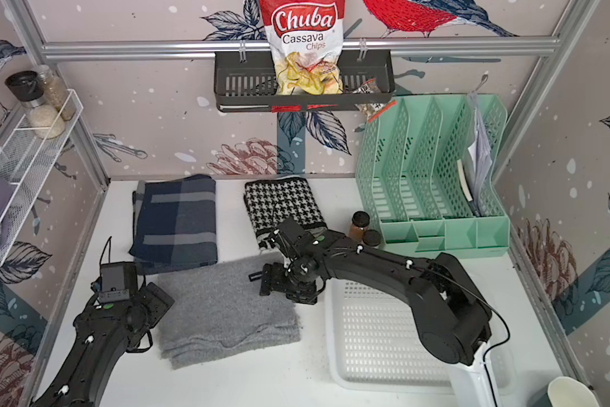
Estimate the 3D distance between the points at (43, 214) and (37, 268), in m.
0.13
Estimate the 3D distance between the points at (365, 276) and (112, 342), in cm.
38.7
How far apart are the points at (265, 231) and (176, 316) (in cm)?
30.1
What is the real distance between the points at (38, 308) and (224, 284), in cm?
44.7
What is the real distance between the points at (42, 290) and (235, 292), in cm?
47.8
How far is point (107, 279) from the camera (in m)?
0.69
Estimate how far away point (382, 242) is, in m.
0.97
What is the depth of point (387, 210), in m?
1.15
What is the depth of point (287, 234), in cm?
78.1
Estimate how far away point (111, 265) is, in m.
0.70
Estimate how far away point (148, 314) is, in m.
0.78
